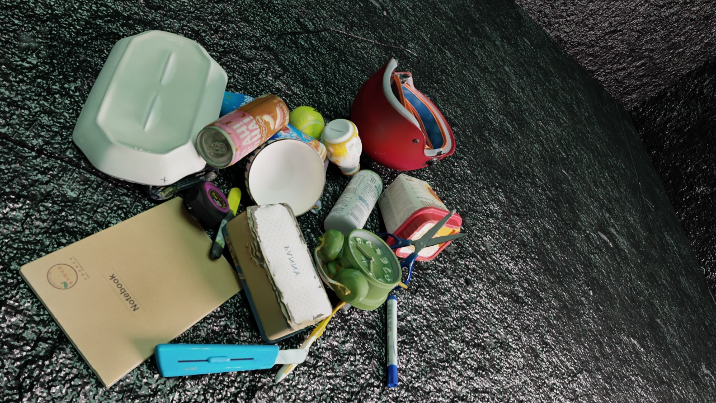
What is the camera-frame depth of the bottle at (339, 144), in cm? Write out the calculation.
Opposite edges: (335, 119), (353, 175)
Actual span across the view ≈ 10.0 cm
Span in the image = sqrt((353 - 335)^2 + (175 - 119)^2) = 59 px
Focal length ≈ 510 px
Distance from the camera = focal length * actual span / span in the image = 510 * 10.0 / 59 = 86.4 cm
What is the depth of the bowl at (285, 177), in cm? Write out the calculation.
Opposite edges: (244, 176), (325, 176)
Actual span across the view ≈ 12.0 cm
Span in the image = 325 - 244 = 81 px
Distance from the camera = focal length * actual span / span in the image = 510 * 12.0 / 81 = 75.6 cm
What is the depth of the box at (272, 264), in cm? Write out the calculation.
Opposite edges: (250, 206), (300, 331)
Actual span across the view ≈ 17.5 cm
Span in the image = sqrt((300 - 250)^2 + (331 - 206)^2) = 135 px
Distance from the camera = focal length * actual span / span in the image = 510 * 17.5 / 135 = 66.1 cm
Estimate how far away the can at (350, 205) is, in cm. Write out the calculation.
Opposite edges: (375, 172), (339, 231)
Actual span across the view ≈ 11.4 cm
Span in the image = sqrt((375 - 339)^2 + (231 - 172)^2) = 69 px
Distance from the camera = focal length * actual span / span in the image = 510 * 11.4 / 69 = 84.3 cm
